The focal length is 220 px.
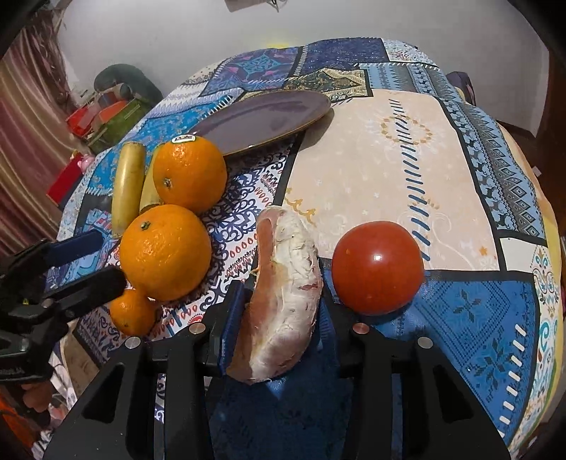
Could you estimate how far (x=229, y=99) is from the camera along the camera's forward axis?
0.34 m

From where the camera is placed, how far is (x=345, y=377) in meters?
0.06

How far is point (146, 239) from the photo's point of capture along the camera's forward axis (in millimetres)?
113

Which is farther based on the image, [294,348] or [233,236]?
[233,236]

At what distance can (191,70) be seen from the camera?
3.456 ft

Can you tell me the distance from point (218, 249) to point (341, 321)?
0.327ft

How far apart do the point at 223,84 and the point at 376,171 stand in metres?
0.41

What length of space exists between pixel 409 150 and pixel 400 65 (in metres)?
0.31

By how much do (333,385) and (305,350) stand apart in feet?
0.09

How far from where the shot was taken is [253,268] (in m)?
0.14

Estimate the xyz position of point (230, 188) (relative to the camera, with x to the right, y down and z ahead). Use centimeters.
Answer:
(-4.0, -4.0, 18.3)

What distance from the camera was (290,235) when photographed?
0.11 meters

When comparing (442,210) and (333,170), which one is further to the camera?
(333,170)

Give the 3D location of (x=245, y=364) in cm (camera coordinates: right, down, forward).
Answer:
(-1.4, 5.8, 8.5)

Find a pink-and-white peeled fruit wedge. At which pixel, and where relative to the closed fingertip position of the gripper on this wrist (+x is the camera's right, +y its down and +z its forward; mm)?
[283, 304], offset (2, -7, -41)

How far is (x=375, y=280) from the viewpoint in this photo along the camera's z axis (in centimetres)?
8.3

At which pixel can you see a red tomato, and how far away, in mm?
(377,267), 83 mm

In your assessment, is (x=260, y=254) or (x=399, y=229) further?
(x=260, y=254)

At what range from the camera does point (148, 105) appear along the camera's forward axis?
1.20 metres
